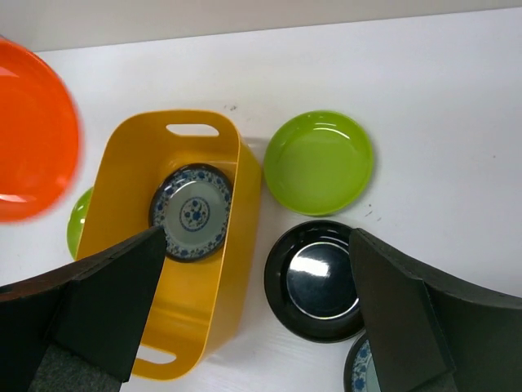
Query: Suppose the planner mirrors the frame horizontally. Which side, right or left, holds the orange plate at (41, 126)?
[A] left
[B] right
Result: B
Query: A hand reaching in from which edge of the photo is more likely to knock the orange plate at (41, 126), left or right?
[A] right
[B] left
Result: B
